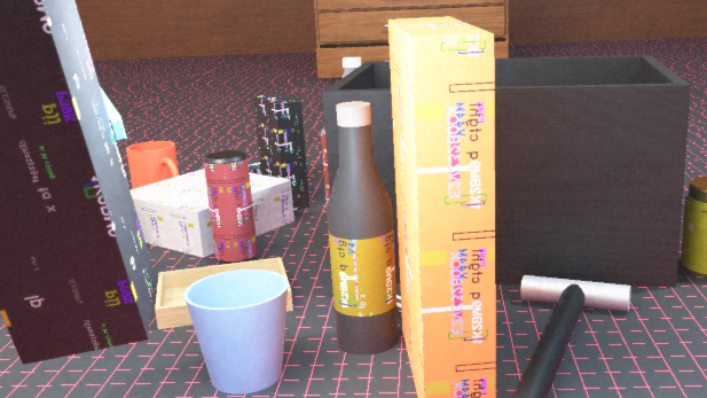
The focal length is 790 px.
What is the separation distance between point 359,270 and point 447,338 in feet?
0.495

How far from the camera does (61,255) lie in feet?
1.359

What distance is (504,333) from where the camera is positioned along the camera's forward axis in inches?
30.09

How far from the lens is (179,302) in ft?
2.905

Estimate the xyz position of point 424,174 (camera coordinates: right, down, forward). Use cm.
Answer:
(5.0, -1.7, 55.1)

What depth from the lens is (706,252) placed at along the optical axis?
2.785 feet

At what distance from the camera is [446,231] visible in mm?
563

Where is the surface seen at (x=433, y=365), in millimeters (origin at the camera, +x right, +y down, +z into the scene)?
(61, 126, 593)

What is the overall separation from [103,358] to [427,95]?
435 millimetres

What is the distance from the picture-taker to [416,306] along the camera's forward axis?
2.026 feet

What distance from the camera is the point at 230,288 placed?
73.5 centimetres

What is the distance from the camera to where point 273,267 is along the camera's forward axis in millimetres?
943

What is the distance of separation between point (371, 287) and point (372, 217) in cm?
6.7

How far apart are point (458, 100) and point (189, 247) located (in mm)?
589

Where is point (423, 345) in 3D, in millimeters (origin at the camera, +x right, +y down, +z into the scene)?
(52, 110, 588)

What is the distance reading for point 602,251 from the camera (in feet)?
2.776
